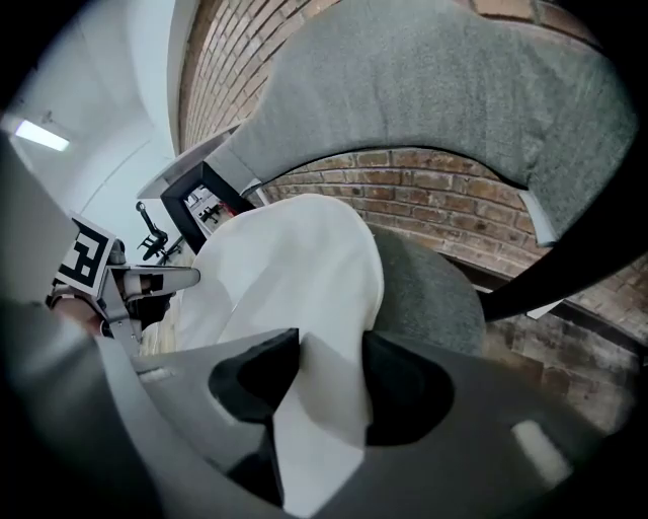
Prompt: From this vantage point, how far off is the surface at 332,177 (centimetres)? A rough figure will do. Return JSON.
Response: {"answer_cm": 57}

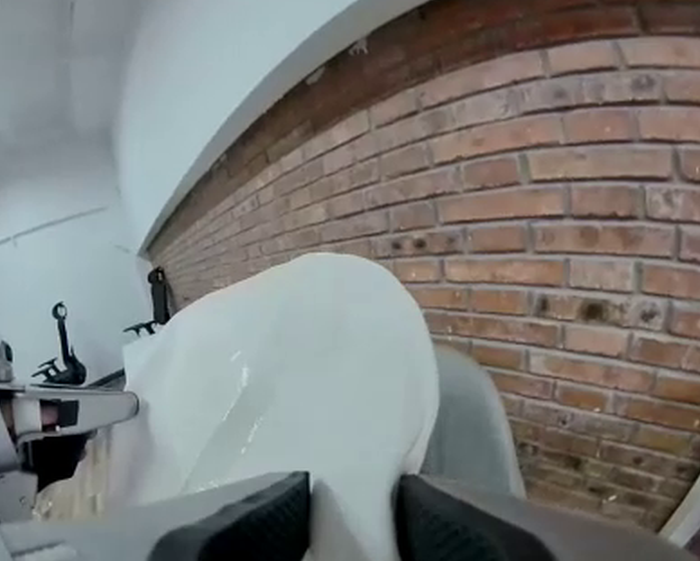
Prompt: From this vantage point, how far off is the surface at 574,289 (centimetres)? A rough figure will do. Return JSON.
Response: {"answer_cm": 40}

